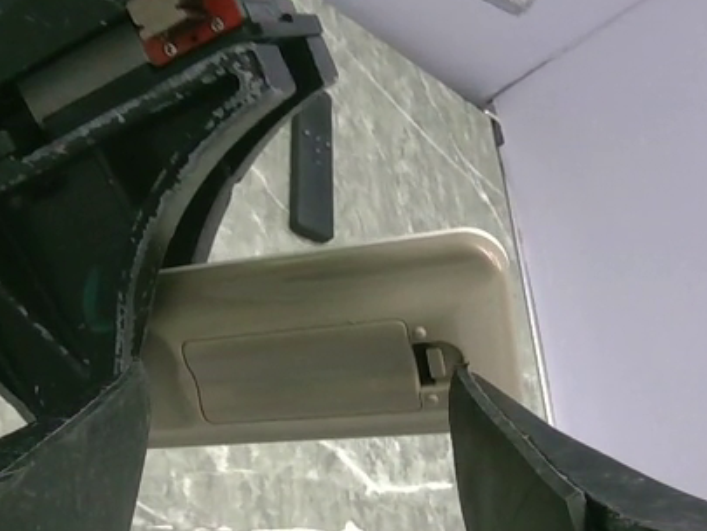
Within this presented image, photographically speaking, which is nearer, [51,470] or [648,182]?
[51,470]

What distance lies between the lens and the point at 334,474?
47.1 centimetres

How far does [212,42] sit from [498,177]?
737 millimetres

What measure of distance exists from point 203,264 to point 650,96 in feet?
2.330

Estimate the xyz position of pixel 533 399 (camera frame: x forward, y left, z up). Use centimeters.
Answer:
(71.2, -18.5, -13.9)

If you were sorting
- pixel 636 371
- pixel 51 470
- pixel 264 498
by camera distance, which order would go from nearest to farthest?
pixel 51 470, pixel 264 498, pixel 636 371

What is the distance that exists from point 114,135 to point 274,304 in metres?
0.054

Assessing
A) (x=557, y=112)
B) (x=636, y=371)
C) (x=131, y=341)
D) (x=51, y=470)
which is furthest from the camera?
(x=557, y=112)

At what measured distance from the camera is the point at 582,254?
2.525 feet

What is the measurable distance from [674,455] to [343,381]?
23.21 inches

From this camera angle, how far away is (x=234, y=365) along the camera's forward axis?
0.541 feet

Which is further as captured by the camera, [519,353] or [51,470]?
[519,353]

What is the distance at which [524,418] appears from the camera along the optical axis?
0.114 metres

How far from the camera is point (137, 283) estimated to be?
0.144 metres

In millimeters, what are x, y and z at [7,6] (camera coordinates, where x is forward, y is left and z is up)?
(128, 65, 49)

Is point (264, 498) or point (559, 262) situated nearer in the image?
point (264, 498)

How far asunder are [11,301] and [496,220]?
68.3 centimetres

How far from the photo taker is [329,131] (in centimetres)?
59.6

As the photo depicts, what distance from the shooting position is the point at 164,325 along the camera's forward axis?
0.167m

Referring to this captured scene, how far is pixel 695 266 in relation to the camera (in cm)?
67.6

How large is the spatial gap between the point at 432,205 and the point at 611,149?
0.231 metres

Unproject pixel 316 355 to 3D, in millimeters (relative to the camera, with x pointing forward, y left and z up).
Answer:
(160, 9, -21)

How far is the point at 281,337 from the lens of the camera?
16.0 cm
